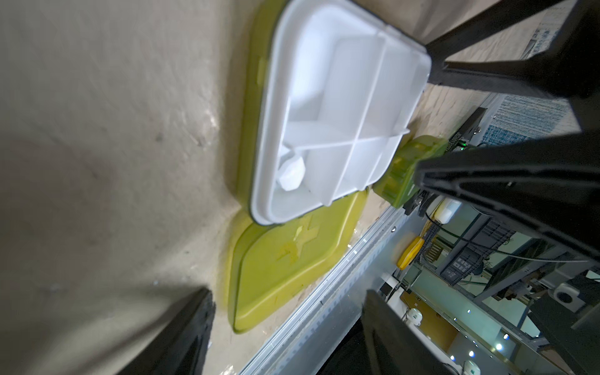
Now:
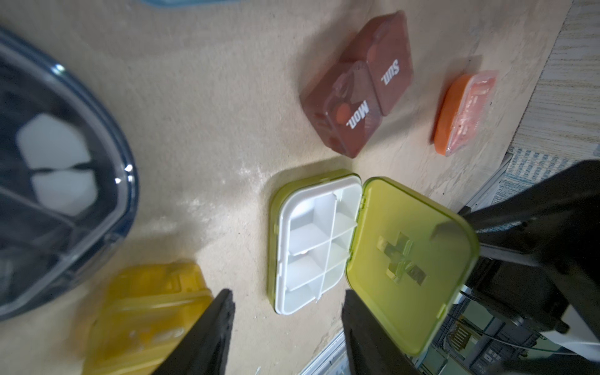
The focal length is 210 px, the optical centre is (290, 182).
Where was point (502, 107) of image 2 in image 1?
out of view
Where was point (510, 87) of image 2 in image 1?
out of view
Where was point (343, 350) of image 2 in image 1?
[336, 287]
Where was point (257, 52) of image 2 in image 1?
out of view
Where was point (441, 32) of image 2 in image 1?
out of view
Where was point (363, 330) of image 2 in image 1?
on the gripper
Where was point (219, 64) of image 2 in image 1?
out of view
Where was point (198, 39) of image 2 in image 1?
out of view
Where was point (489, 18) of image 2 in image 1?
out of view
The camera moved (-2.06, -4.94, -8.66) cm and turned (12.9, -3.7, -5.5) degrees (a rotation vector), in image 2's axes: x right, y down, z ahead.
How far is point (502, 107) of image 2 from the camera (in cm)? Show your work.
In image 1: out of view, so can't triangulate
Estimated depth: about 30.6 cm
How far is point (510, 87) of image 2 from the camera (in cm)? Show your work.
In image 1: out of view, so can't triangulate
Estimated depth: about 29.0 cm
